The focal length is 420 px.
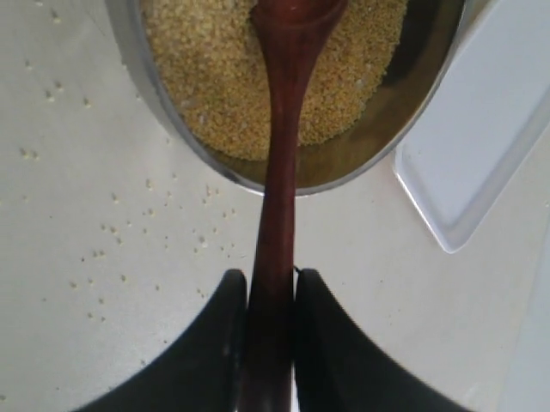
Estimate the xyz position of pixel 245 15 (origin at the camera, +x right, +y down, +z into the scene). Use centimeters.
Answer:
(-0.9, -5.6, 13.8)

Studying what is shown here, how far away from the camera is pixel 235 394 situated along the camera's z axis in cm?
8.2

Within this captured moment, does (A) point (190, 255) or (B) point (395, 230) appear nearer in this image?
(A) point (190, 255)

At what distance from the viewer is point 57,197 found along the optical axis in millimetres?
163

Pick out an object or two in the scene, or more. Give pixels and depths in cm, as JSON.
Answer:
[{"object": "wooden spoon", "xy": [279, 172], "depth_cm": 11.2}, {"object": "steel bowl", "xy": [365, 146], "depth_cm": 17.4}, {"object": "millet", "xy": [216, 69], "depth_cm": 13.1}]

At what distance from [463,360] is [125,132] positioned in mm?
581

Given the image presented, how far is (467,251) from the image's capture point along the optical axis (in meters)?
0.45

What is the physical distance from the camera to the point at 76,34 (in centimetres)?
14.6

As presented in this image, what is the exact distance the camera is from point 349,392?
64 millimetres

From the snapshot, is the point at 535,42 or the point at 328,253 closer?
the point at 328,253

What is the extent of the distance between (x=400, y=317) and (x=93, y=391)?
28.6 cm

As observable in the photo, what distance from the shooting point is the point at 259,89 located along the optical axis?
0.15 metres

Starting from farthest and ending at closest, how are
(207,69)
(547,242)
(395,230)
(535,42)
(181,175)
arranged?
1. (547,242)
2. (535,42)
3. (395,230)
4. (181,175)
5. (207,69)

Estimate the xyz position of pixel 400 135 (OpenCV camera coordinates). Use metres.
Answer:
(0.052, -0.022, 0.174)

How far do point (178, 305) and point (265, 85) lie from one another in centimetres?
13.2

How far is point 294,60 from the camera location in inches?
4.90

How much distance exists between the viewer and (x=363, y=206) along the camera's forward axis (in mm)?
295

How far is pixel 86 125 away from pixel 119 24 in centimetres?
6.9
